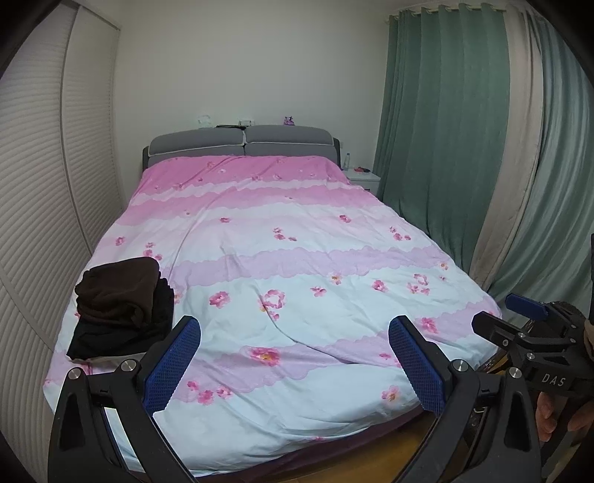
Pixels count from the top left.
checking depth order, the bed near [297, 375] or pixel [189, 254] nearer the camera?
The bed near [297, 375] is nearer the lens.
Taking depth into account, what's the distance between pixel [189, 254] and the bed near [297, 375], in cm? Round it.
Around 59 cm, point to point.
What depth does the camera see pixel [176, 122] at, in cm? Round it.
It's about 177 cm away.
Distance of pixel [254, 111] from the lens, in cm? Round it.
It's about 195 cm away.
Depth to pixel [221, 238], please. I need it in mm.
Pixel [221, 238] sits about 887 mm away.
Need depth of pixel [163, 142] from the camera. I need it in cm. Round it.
I'd estimate 165 cm.
